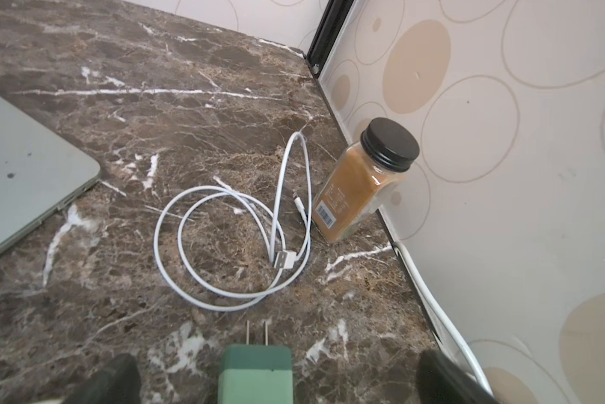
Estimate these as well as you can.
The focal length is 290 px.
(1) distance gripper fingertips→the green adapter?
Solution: 3.3 inches
